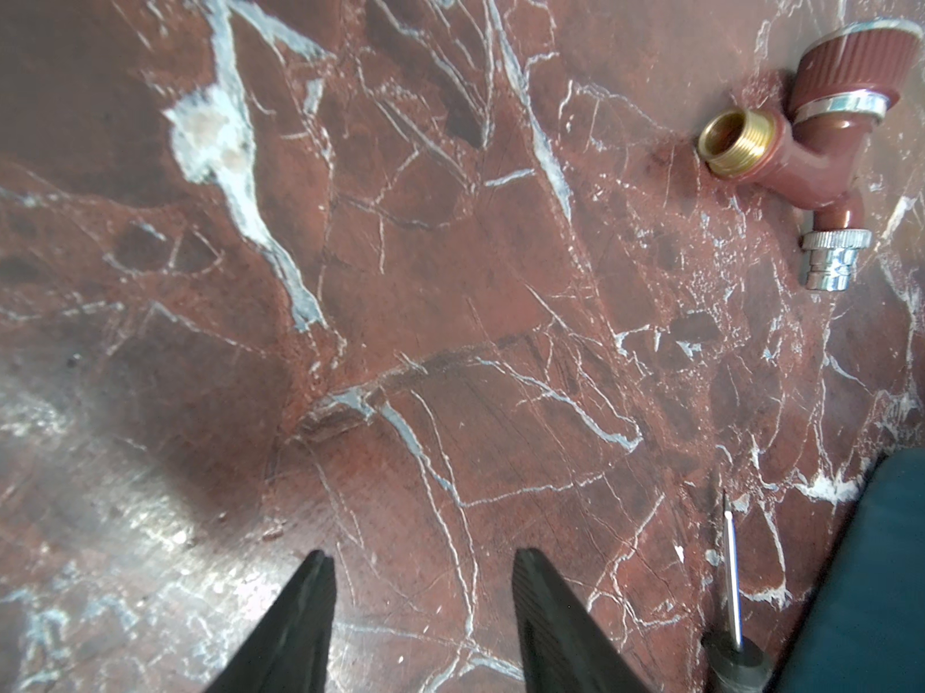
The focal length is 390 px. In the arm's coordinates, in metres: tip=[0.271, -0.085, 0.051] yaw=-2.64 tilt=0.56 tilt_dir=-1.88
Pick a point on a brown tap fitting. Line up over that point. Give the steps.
Brown tap fitting: at (800, 160)
Going straight down, the gripper lands at: (374, 493)
Offset right in the picture ≈ 0.181 m
Offset up in the picture ≈ 0.116 m
Picture right, in the arm's axes = (cos(yaw), sin(yaw)) = (cos(-2.64), sin(-2.64)) = (-0.877, -0.481)
Picture up, in the arm's axes = (-sin(yaw), cos(yaw)) = (0.481, -0.877)
Move = offset right × picture right + offset up × picture up = 0.181 × (-0.877, -0.481) + 0.116 × (0.481, -0.877) = (-0.103, -0.189) m
Goal = tip + move = (0.271, -0.085) + (-0.103, -0.189) = (0.168, -0.274) m
Length of the move = √((-0.103)² + (-0.189)²) = 0.215 m
Lined up before moving (within 0.02 m)? 0.215 ≥ 0.02, so no
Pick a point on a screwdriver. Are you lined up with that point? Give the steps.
Screwdriver: at (738, 660)
Going straight down, the gripper lands at: (374, 493)
Offset right in the picture ≈ 0.172 m
Offset up in the picture ≈ -0.101 m
Picture right, in the arm's axes = (cos(yaw), sin(yaw)) = (cos(-2.64), sin(-2.64)) = (-0.877, -0.481)
Picture up, in the arm's axes = (-sin(yaw), cos(yaw)) = (0.481, -0.877)
Move = offset right × picture right + offset up × picture up = 0.172 × (-0.877, -0.481) + (-0.101) × (0.481, -0.877) = (-0.199, 0.006) m
Goal = tip + move = (0.271, -0.085) + (-0.199, 0.006) = (0.072, -0.079) m
Length of the move = √((-0.199)² + 0.006²) = 0.199 m
Lined up (within 0.02 m)? 0.199 ≥ 0.02, so no
